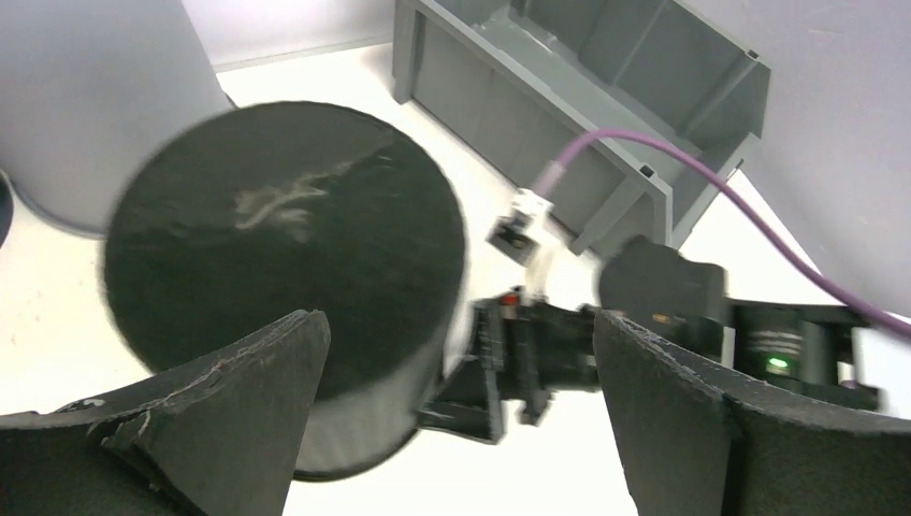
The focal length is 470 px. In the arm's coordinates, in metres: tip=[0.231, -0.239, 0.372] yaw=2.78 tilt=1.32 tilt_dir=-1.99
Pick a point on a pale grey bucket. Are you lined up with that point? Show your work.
Pale grey bucket: at (109, 83)
Spot straight below the gripper: (383, 429)
Error right in the image ~ -0.238 m
Error up in the image ~ 0.224 m
Image right, in the arm's axes = (cos(yaw), sin(yaw)) = (cos(2.78), sin(2.78)) = (-0.935, 0.354)
Image up, in the arm's axes = (-sin(yaw), cos(yaw)) = (-0.354, -0.935)
Move = error right * image right + error up * image up = -0.238 * (-0.935, 0.354) + 0.224 * (-0.354, -0.935) = (0.143, -0.294) m
Target = tip + move = (0.231, -0.239) + (0.143, -0.294) = (0.374, -0.533) m
Distance to move = sqrt(0.143**2 + (-0.294)**2) = 0.327 m
Lined up (within 0.02 m)? 0.327 >= 0.02, so no
